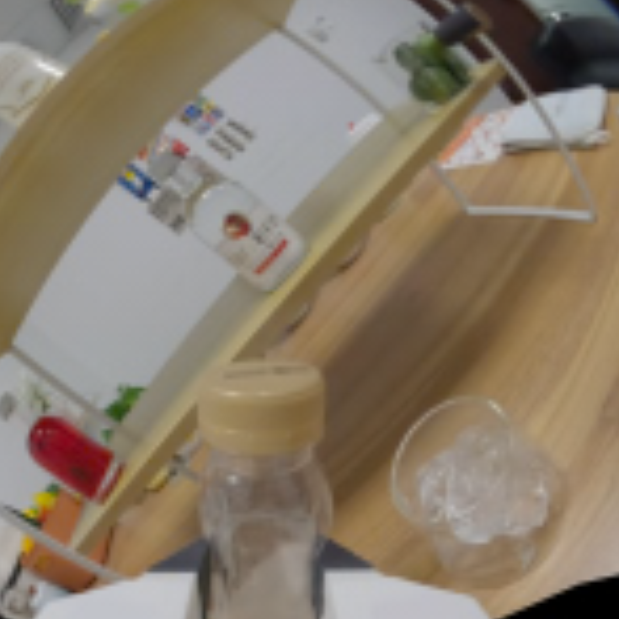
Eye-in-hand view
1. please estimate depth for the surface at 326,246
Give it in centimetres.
18.5 centimetres, roughly.
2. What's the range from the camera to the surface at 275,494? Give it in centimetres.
Approximately 8.5 centimetres.
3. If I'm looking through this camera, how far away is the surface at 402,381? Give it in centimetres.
32.8 centimetres, roughly.
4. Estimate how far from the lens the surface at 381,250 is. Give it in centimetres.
Somewhere near 57.0 centimetres.
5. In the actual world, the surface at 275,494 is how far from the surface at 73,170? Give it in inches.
My estimate is 9.9 inches.
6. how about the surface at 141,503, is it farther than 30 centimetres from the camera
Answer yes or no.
Yes
